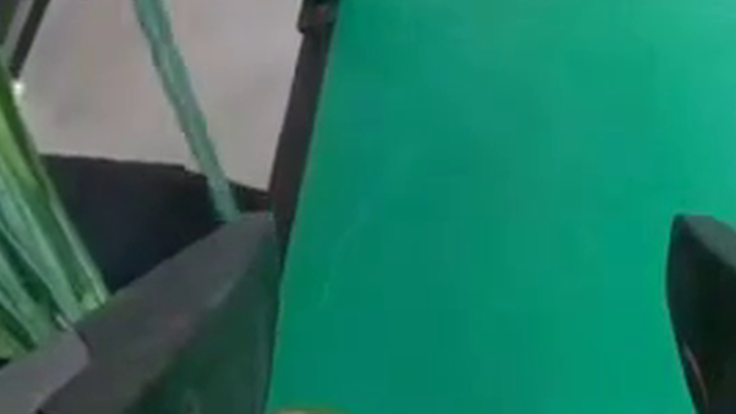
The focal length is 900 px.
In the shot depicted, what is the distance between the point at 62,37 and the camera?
85.87 inches

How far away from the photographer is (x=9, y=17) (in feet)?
7.626

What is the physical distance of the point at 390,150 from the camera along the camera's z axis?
408 mm

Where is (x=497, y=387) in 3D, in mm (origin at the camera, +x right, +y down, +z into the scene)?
(48, 65, 333)

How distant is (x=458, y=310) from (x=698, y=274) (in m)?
0.260

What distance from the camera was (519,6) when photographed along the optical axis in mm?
410

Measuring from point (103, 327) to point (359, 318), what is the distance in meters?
0.303

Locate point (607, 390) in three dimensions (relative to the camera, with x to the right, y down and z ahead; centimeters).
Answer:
(8.3, 6.2, 31.2)

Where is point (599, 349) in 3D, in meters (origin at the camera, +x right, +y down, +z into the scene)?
(0.082, 0.049, 0.321)

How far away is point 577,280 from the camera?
1.102ft

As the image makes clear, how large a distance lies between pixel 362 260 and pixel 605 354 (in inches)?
4.50

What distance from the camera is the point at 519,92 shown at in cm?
38.8

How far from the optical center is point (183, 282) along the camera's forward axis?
0.278 ft

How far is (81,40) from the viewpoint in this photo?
6.994 feet

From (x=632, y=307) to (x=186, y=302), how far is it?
26.6 cm

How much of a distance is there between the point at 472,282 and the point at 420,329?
28 millimetres

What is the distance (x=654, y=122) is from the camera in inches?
13.77

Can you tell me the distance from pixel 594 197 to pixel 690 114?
0.050 meters
